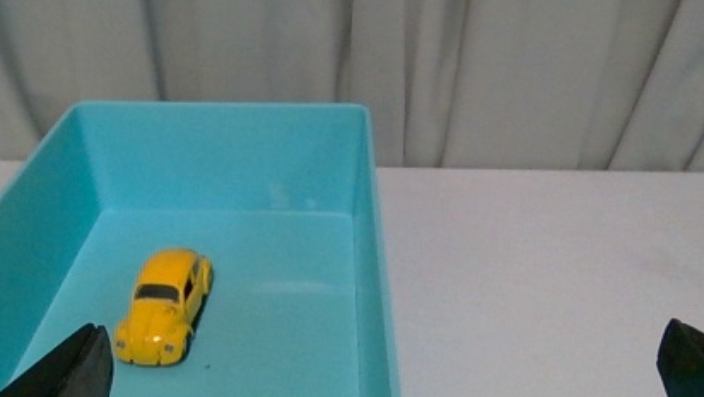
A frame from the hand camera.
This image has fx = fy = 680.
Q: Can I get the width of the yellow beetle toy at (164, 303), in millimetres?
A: 41 mm, roughly.
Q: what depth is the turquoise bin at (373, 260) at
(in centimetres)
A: Around 37 cm.
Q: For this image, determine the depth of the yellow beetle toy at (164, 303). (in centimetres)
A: Looks like 42 cm.
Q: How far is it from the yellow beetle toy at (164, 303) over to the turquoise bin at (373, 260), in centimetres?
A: About 14 cm.
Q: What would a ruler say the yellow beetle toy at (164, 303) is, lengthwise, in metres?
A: I make the yellow beetle toy at (164, 303) about 0.08 m.
